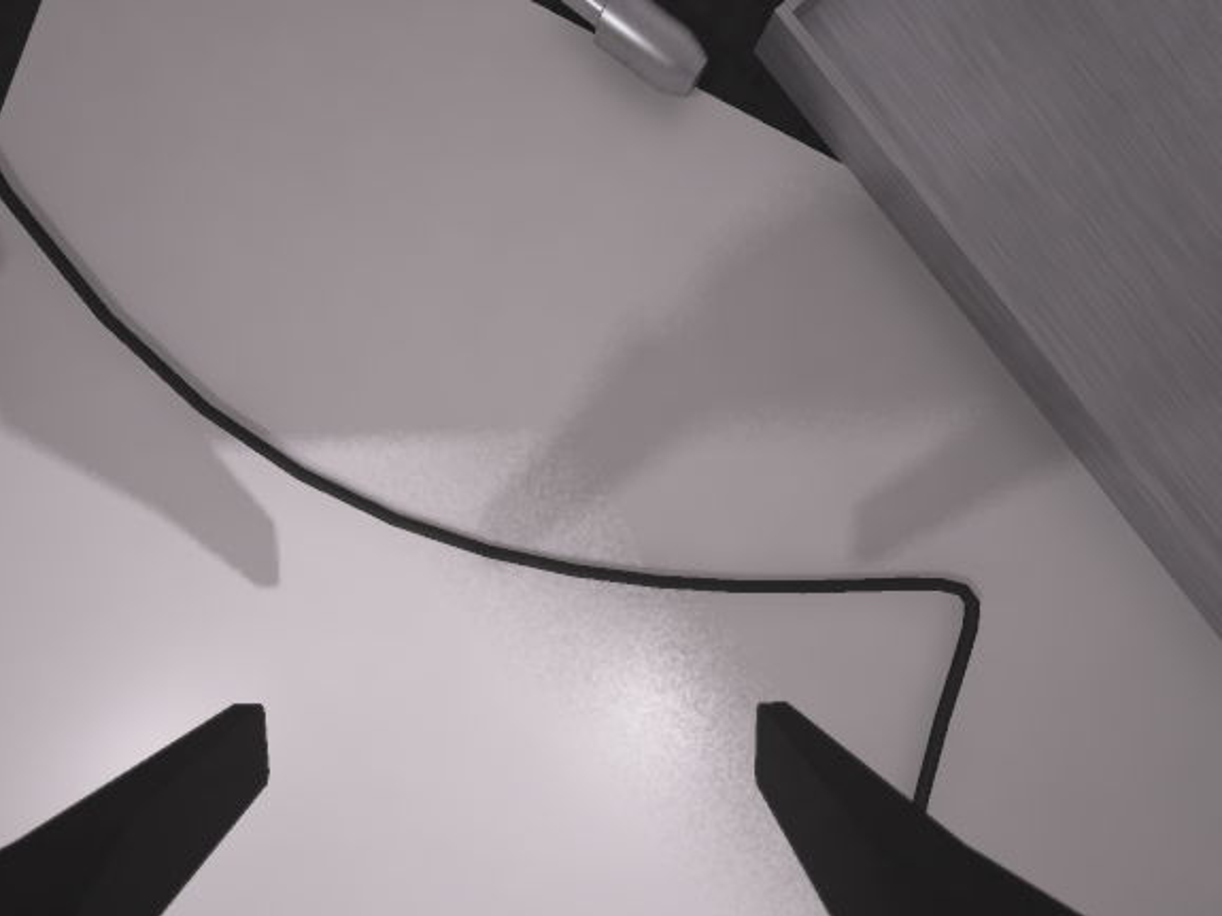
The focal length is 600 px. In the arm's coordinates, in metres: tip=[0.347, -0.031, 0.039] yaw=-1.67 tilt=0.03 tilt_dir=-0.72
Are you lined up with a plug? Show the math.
Plug: pixel (647, 43)
Where the gripper would land: (521, 648)
Offset right in the picture ≈ 0.033 m
Offset up in the picture ≈ 0.152 m
Picture right, in the arm's axes = (cos(yaw), sin(yaw)) = (cos(-1.67), sin(-1.67)) = (-0.099, -0.995)
Picture up, in the arm's axes = (-sin(yaw), cos(yaw)) = (0.995, -0.099)
Move = offset right * picture right + offset up * picture up = 0.033 * (-0.099, -0.995) + 0.152 * (0.995, -0.099) = (0.148, -0.048) m
Goal = tip + move = (0.347, -0.031) + (0.148, -0.048) = (0.495, -0.079) m
Distance to move = sqrt(0.148^2 + (-0.048)^2) = 0.156 m
Lined up (within 0.02 m)? 0.156 >= 0.02, so no
